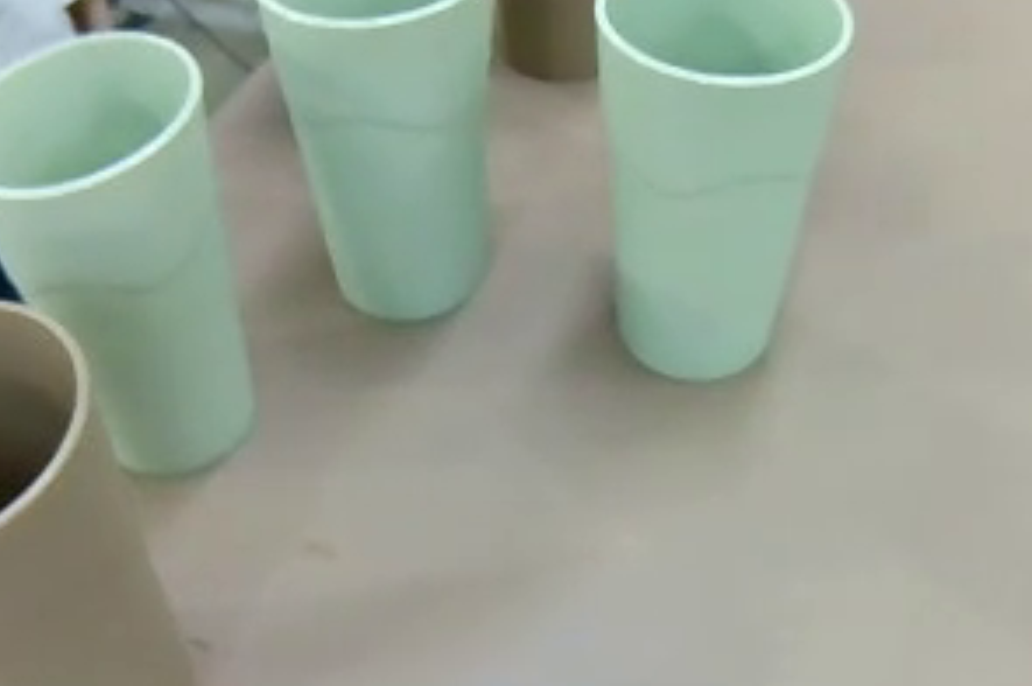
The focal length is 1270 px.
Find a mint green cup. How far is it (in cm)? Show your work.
Position in the image: (722, 43)
Endpoints: (613, 164), (816, 164)
Size in the image = 816 - 613 = 203 px
Physical size: about 7.2 cm
Distance = focal length * physical size / size in the image = 1270 * 7.2 / 203 = 45.0 cm
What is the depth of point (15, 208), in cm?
35.7
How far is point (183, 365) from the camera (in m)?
0.45
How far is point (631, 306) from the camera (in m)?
0.51
